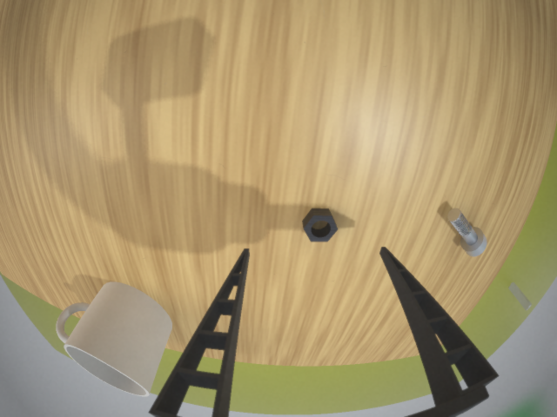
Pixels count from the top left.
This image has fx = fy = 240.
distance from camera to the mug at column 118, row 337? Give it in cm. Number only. 14.2
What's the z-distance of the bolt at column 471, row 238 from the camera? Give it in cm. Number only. 14.1
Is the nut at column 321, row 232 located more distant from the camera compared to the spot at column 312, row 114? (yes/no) yes
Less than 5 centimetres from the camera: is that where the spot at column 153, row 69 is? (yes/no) no
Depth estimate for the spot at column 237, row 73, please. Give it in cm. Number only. 11.3
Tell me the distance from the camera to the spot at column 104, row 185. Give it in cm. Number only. 14.2
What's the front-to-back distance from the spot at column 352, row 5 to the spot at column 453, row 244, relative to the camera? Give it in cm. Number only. 7.2
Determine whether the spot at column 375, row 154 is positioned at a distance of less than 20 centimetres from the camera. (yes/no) yes
